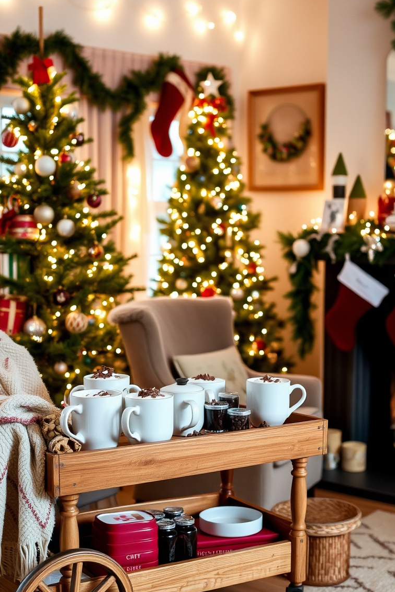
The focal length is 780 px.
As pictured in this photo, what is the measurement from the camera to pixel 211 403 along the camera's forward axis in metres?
2.37

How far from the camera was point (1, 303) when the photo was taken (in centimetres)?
365

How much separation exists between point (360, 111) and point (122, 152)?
145 cm

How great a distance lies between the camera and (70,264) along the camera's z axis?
3.68 meters

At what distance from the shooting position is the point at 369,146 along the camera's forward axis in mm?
4413

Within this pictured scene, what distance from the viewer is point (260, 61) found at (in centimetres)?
530

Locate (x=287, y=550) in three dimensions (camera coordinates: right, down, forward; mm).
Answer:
(290, 822, 2497)

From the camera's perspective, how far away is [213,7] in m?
5.22

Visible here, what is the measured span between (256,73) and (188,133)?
2.71 feet

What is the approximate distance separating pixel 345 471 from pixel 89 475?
2.40 m

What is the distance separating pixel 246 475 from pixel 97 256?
1305 mm

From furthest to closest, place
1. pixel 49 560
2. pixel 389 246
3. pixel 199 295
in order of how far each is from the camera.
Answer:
pixel 199 295 → pixel 389 246 → pixel 49 560

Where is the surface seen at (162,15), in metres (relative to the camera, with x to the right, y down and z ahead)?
(-0.22, -1.79, 4.96)

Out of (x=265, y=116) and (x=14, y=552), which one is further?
(x=265, y=116)

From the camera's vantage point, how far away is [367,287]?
4.07 m

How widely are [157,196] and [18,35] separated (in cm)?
137

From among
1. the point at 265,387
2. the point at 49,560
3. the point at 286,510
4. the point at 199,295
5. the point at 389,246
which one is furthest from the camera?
the point at 199,295

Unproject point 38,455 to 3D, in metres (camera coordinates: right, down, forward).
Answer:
(-0.41, 0.41, 2.02)

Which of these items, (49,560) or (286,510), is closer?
(49,560)

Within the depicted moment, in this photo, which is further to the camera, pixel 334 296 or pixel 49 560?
pixel 334 296

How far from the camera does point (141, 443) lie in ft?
7.03

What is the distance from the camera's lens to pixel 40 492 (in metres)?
2.02

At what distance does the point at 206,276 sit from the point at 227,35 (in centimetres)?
179
